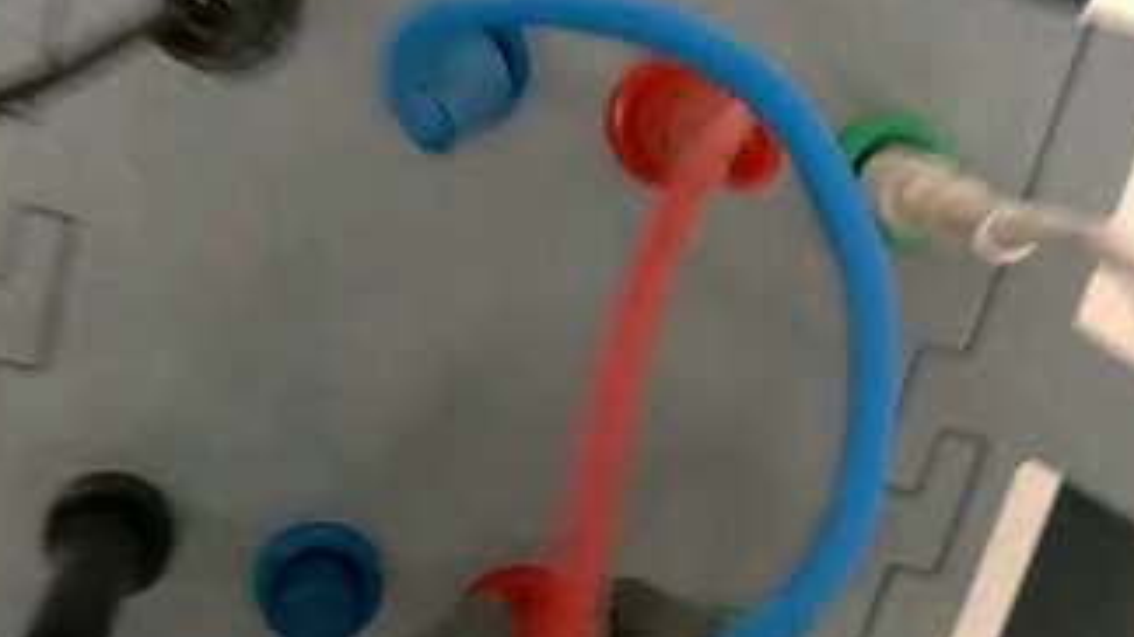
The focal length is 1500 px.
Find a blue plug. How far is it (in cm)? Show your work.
Location: (323, 561)
Edges: (257, 576), (361, 627)
Span in pixels = √((361 - 257)² + (627 - 576)²) = 116 px
Physical span ≈ 1.2 cm
Depth = focal length · physical span / span in pixels = 1500 · 1.2 / 116 = 15.5 cm
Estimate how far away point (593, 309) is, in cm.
15.6
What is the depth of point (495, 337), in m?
0.16
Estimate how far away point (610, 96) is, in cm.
14.9
